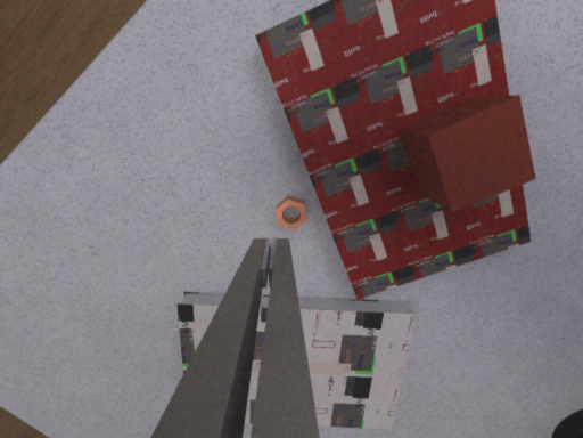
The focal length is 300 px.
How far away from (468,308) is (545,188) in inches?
5.38

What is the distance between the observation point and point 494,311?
32.1cm

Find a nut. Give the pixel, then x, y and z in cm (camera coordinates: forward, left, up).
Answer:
(287,220), at (27.8, 0.4, -0.2)

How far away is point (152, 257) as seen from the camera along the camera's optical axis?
11.80 inches

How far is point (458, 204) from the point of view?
201mm

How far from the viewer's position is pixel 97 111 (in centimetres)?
25.4

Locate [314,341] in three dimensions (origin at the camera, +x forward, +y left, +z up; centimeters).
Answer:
(30.8, -2.4, -12.4)

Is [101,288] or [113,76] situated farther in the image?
[101,288]

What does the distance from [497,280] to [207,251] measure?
29.2 cm

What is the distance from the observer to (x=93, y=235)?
0.958 ft

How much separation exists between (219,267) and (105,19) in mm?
1025

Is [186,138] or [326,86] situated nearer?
[326,86]

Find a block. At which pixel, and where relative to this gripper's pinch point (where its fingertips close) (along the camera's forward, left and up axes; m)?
(469, 151), offset (0.028, -0.122, 0.057)

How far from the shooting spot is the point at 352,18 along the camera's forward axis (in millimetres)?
213

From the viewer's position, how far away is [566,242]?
0.294 meters

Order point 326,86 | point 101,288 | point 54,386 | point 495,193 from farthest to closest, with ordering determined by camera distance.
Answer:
1. point 54,386
2. point 101,288
3. point 326,86
4. point 495,193

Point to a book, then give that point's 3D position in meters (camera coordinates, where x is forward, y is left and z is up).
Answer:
[360,114], at (0.234, -0.053, 0.080)

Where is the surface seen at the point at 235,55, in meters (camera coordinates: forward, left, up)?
(0.240, 0.045, 0.129)

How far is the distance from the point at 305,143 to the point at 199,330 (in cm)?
20.9

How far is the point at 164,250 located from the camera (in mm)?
297
